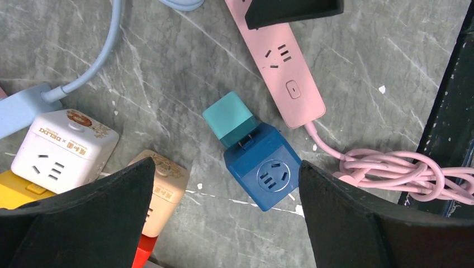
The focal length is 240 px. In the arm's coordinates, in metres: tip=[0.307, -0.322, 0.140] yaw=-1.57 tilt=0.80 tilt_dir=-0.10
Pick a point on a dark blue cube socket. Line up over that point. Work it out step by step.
Dark blue cube socket: at (262, 159)
Where the gripper would land: (221, 144)
Gap right in the picture: about 0.036 m
Gap up in the picture: about -0.010 m
Picture right, in the arm's axes = (cos(yaw), sin(yaw)) = (cos(-1.57), sin(-1.57)) = (0.001, -1.000)
Picture up, in the arm's axes = (-sin(yaw), cos(yaw)) = (1.000, 0.001)
Move = gap right * picture right + gap up * picture up = 0.036 * (0.001, -1.000) + (-0.010) * (1.000, 0.001) = (-0.010, -0.036) m
New position = tip + move = (0.307, -0.322) + (-0.010, -0.036) = (0.297, -0.358) m
Distance to move = sqrt((-0.010)^2 + (-0.036)^2) = 0.037 m
Already lined up (within 0.02 m)? 0.037 >= 0.02, so no
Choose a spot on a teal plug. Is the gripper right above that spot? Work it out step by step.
Teal plug: at (231, 120)
Where the gripper would land: (221, 144)
Gap right in the picture: about 0.009 m
Gap up in the picture: about 0.024 m
Picture right, in the arm's axes = (cos(yaw), sin(yaw)) = (cos(-1.57), sin(-1.57)) = (0.001, -1.000)
Picture up, in the arm's axes = (-sin(yaw), cos(yaw)) = (1.000, 0.001)
Move = gap right * picture right + gap up * picture up = 0.009 * (0.001, -1.000) + 0.024 * (1.000, 0.001) = (0.024, -0.009) m
New position = tip + move = (0.307, -0.322) + (0.024, -0.009) = (0.331, -0.331) m
Distance to move = sqrt(0.024^2 + (-0.009)^2) = 0.026 m
Lined up (within 0.02 m)? 0.026 >= 0.02, so no
